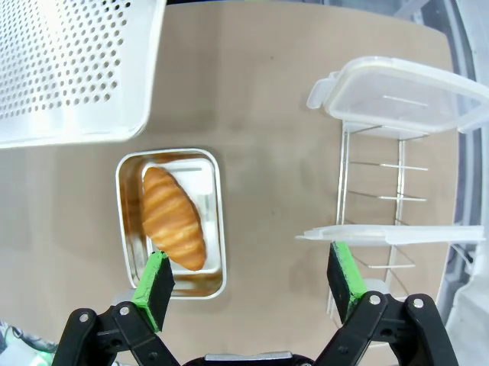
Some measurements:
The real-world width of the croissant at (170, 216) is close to 0.071 meters.
